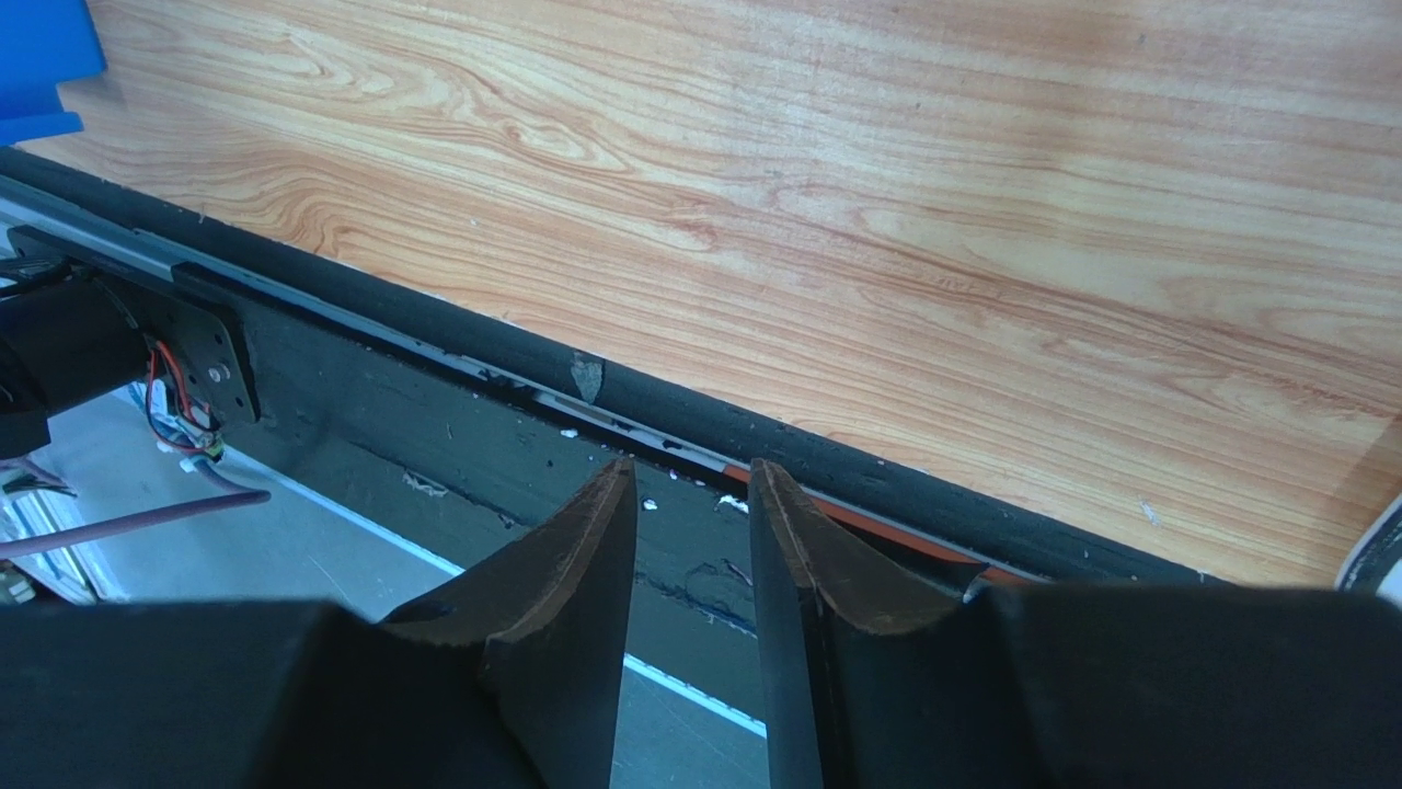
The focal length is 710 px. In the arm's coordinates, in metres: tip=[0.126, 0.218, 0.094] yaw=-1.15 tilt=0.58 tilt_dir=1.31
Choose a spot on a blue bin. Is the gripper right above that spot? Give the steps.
Blue bin: at (50, 53)
Going straight down, the gripper lands at: (818, 324)
Error right in the image: about -0.334 m
Error up in the image: about 0.069 m
Image right, in the arm's axes = (cos(yaw), sin(yaw)) = (cos(-1.15), sin(-1.15)) = (0.408, -0.913)
Image up, in the arm's axes = (-sin(yaw), cos(yaw)) = (0.913, 0.408)
Move = error right * image right + error up * image up = -0.334 * (0.408, -0.913) + 0.069 * (0.913, 0.408) = (-0.073, 0.333) m
New position = tip + move = (0.126, 0.218) + (-0.073, 0.333) = (0.053, 0.551) m
Length of the move = sqrt((-0.073)^2 + 0.333^2) = 0.341 m
Lined up (within 0.02 m)? 0.341 >= 0.02, so no
